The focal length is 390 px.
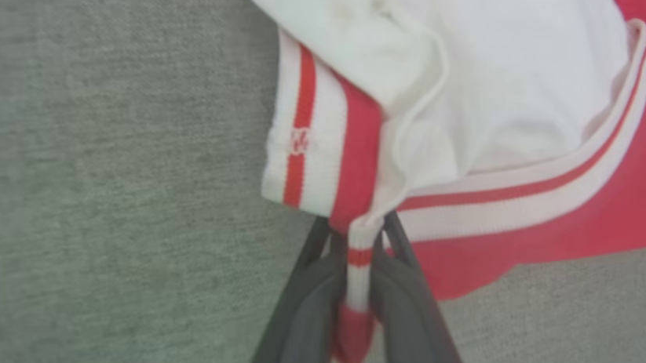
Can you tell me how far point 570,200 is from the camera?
107 millimetres

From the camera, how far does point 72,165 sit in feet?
0.348

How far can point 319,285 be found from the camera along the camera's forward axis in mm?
75

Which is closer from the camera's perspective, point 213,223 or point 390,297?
point 390,297

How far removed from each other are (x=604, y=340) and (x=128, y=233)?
190 millimetres

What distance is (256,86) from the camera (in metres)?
0.115

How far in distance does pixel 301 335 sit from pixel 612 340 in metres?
0.167

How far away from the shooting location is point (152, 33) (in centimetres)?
11.0

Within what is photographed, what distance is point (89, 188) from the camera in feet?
0.350

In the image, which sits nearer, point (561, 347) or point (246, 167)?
point (246, 167)

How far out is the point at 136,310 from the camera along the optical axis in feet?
0.361

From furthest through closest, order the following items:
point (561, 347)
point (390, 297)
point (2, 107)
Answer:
point (561, 347) > point (2, 107) > point (390, 297)

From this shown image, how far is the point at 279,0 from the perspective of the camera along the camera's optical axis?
0.297ft

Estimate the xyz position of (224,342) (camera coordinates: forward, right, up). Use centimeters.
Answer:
(11.6, -2.8, -4.7)

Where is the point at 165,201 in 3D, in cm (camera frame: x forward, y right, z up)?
(11.1, -4.2, -0.5)

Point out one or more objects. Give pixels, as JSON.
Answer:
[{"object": "white sleeve", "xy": [485, 66]}]

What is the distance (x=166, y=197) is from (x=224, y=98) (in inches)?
1.25

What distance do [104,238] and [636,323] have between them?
0.701 feet
